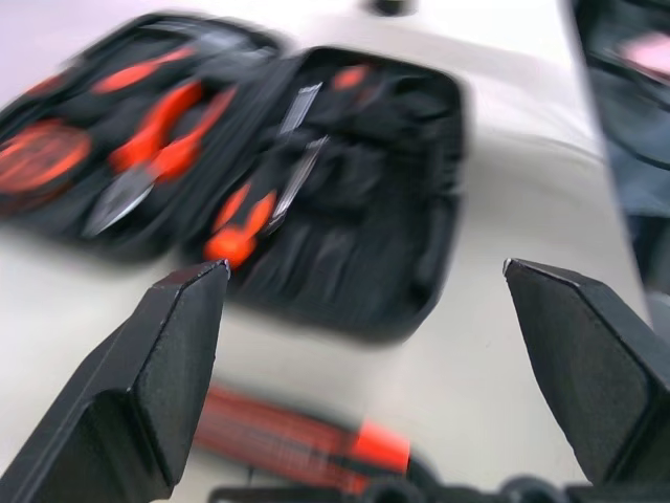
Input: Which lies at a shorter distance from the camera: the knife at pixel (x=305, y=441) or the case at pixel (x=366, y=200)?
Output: The nearer one is the knife.
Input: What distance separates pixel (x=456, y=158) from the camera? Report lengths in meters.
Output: It's 0.277 meters away.
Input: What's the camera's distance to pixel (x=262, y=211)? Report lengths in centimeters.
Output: About 23.4 centimeters from the camera.
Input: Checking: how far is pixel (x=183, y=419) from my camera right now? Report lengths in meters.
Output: Depth: 0.073 meters.
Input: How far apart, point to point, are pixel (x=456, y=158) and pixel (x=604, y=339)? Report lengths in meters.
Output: It comes to 0.226 meters.
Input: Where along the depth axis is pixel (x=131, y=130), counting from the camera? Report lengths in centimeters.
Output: Maybe 26.5 centimeters.
